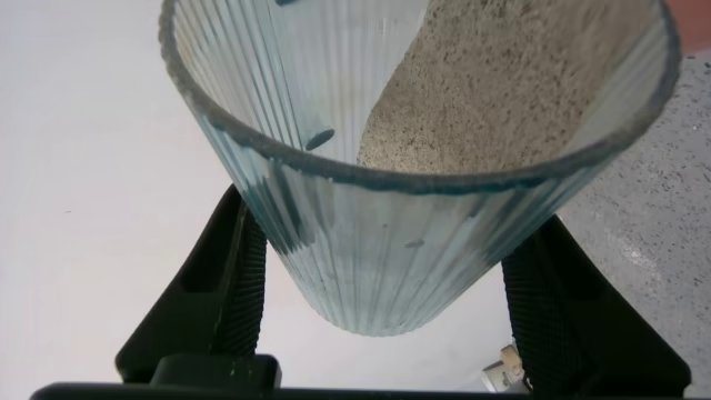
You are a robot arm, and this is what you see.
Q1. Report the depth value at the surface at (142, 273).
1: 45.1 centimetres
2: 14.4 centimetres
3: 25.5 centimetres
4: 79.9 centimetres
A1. 1

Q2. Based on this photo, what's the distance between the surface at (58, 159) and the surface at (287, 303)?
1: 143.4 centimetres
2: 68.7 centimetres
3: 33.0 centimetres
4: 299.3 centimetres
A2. 3

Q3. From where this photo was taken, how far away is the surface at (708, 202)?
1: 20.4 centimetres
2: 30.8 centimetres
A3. 1

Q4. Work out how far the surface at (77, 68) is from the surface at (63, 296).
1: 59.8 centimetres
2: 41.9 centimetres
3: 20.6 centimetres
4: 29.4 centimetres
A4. 4

